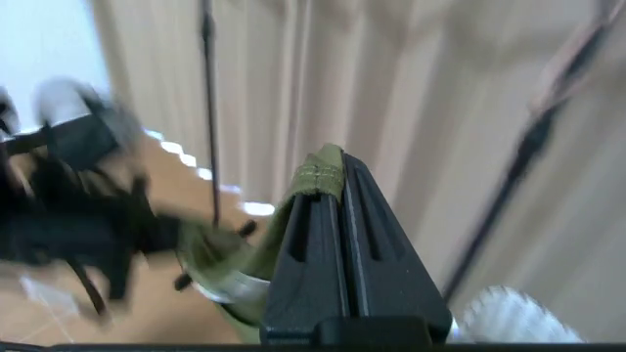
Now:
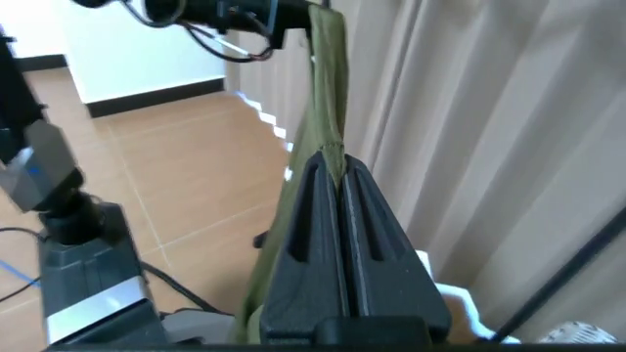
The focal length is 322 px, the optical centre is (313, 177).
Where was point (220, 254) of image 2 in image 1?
[137, 309]
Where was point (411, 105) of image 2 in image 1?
[314, 113]
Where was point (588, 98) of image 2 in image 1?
[462, 86]
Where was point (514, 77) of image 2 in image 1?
[399, 75]
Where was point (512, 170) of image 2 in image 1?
[415, 161]
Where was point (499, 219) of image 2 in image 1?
[413, 209]
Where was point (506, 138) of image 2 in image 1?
[404, 132]
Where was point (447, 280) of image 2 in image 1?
hidden
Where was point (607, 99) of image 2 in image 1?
[476, 85]
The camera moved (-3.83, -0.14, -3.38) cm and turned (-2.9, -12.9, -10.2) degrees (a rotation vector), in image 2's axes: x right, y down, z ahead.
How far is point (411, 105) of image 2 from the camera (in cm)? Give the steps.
Same point in image 1: (314, 113)
Lens distortion: small
With the camera's turn undone = (314, 113) rotated by (2.9, 12.9, 10.2) degrees = (401, 102)
Disparity in x = 401 - 411 = -10 px
Pixels from centre = 401 - 313 = 88 px
Depth = (focal length * move right - pixels from centre * move ahead) / disparity = (322 * (-3.83) - 88 * (-3.38)) / (-10) = (-1233.26 - (-297.44)) / (-10) = -935.82 / (-10) = 93.6 cm
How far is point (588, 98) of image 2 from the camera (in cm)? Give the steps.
Same point in image 1: (462, 86)
Lens distortion: small
With the camera's turn undone = (462, 86) rotated by (2.9, 12.9, 10.2) degrees = (584, 92)
Disparity in y = 92 - 98 = -6 px, too small to triangulate
Estimated depth ≈ 63.2 cm
